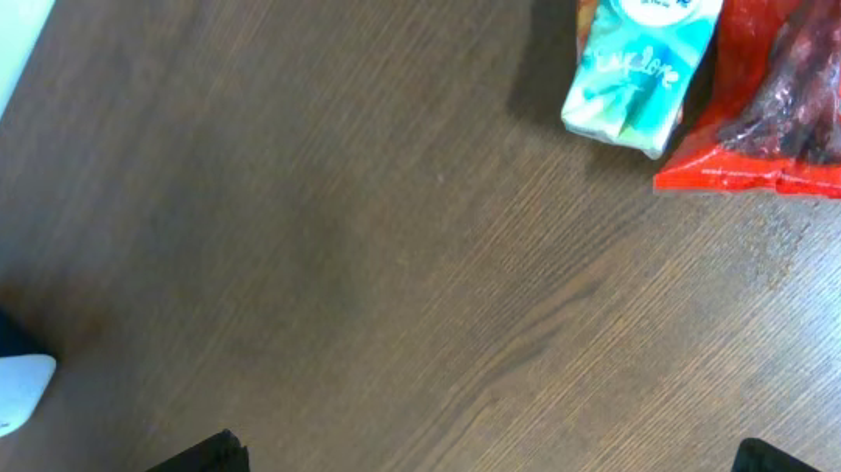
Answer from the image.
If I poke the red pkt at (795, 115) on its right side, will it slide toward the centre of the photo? Yes
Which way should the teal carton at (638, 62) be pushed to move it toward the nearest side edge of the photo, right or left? Right
